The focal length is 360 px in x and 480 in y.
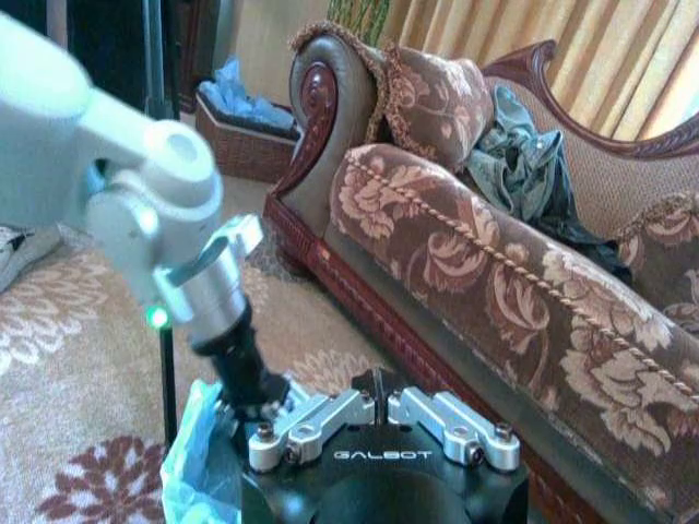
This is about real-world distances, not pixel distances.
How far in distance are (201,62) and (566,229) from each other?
222.6 centimetres

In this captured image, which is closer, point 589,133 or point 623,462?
point 623,462

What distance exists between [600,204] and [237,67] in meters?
1.572

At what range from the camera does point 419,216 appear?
0.851m

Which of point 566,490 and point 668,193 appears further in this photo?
point 668,193

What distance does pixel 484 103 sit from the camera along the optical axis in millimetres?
1309

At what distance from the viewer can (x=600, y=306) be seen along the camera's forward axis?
67.2 cm

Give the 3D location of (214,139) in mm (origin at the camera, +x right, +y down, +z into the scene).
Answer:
(-592, -420, 1530)

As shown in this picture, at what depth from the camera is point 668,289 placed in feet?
3.347

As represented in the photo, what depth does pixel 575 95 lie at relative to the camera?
6.289 feet

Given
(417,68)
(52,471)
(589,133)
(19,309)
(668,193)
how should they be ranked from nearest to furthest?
(52,471) < (19,309) < (417,68) < (668,193) < (589,133)

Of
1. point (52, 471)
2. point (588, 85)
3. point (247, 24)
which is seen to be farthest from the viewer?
point (247, 24)

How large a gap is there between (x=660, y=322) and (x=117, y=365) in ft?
3.517

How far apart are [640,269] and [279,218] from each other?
3.726 feet

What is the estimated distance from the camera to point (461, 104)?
1103mm

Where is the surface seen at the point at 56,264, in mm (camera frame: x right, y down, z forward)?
(-716, -8, 857)

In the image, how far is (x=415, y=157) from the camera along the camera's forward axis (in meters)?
0.941

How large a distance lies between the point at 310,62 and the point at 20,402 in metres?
0.912

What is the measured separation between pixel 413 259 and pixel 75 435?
70.7 cm

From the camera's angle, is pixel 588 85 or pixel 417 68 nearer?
pixel 417 68

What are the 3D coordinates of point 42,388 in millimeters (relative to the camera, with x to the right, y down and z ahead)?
(-563, 162, 643)

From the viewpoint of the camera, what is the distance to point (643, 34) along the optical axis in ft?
5.611

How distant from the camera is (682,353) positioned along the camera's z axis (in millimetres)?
619
